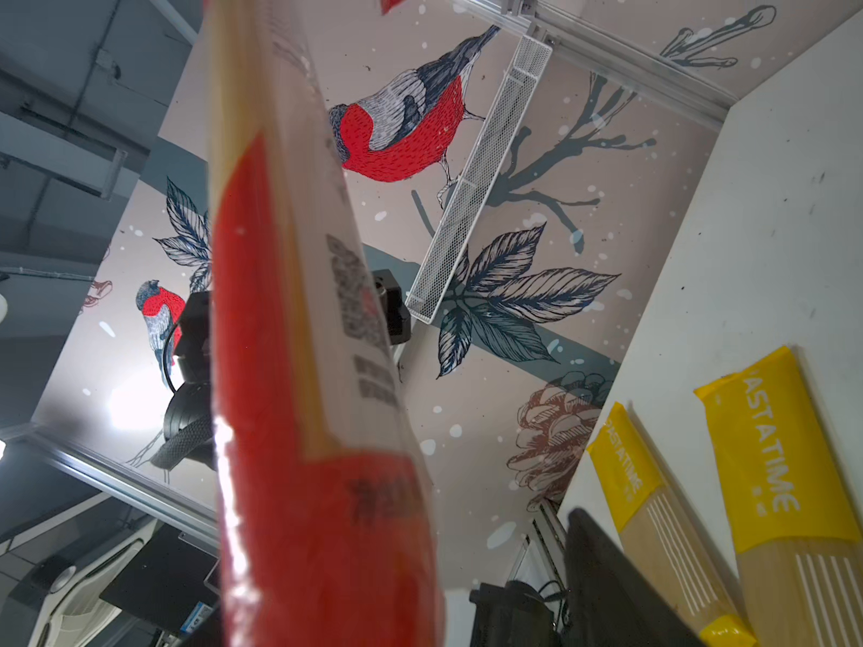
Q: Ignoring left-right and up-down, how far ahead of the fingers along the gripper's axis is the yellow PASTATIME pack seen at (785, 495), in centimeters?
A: 11 cm.
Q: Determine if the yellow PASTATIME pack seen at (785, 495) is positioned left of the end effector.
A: No.
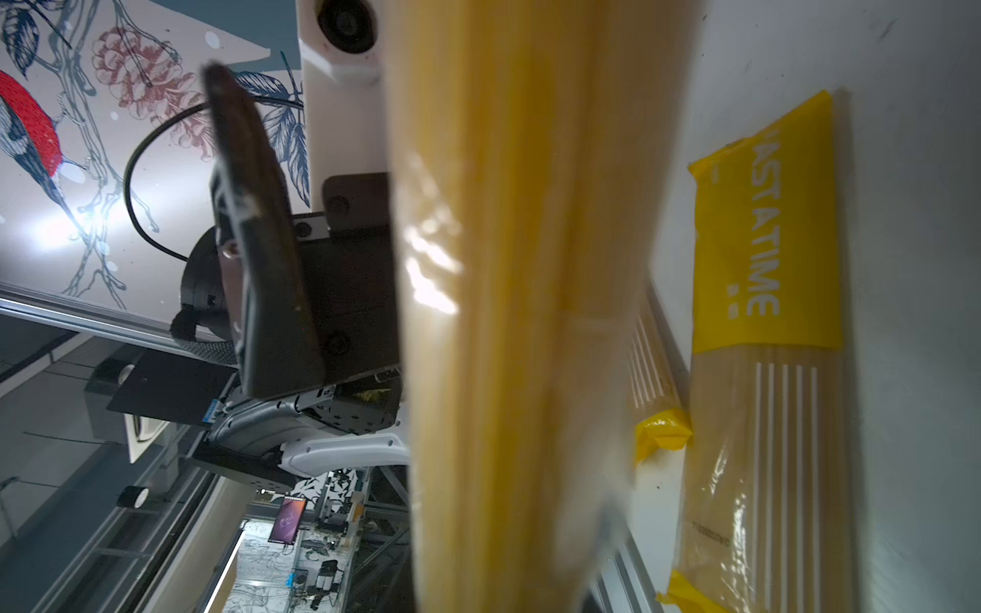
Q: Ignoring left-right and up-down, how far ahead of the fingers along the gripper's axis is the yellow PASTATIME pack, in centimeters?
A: 16 cm.
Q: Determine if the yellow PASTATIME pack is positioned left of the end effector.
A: No.
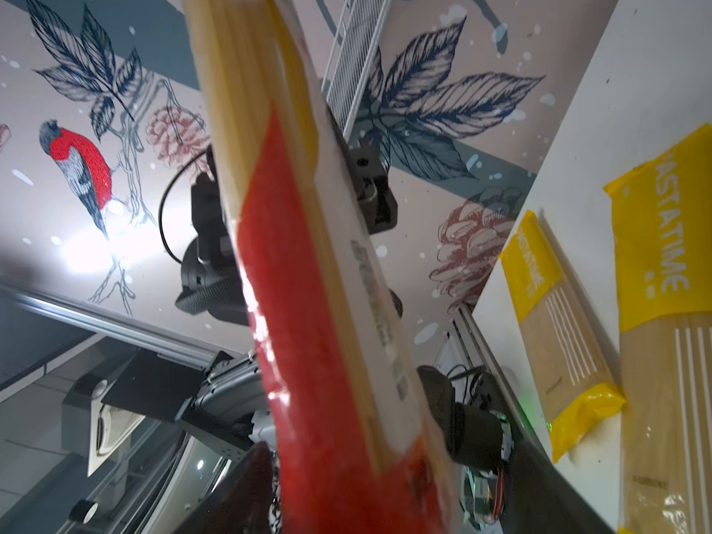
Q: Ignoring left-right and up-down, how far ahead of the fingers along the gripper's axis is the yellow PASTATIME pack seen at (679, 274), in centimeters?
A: 14 cm.
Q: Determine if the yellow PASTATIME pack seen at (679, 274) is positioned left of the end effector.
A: No.
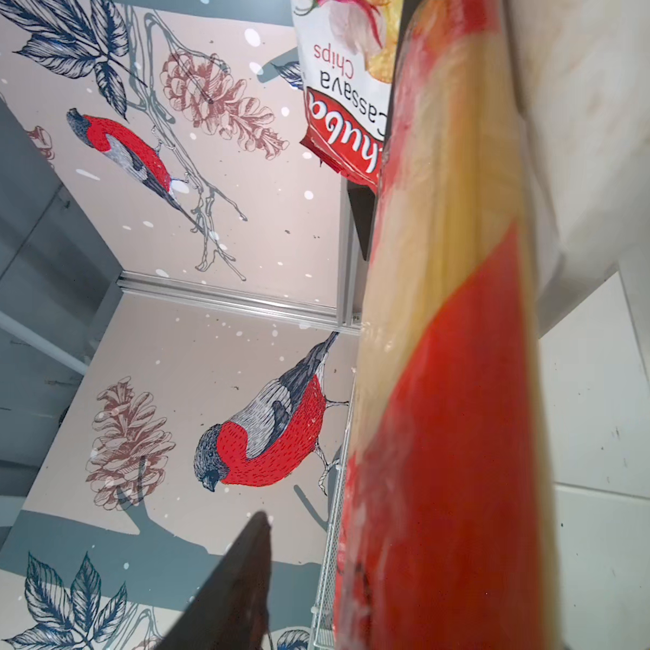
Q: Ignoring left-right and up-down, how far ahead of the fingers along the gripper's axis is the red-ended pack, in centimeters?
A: 28 cm.
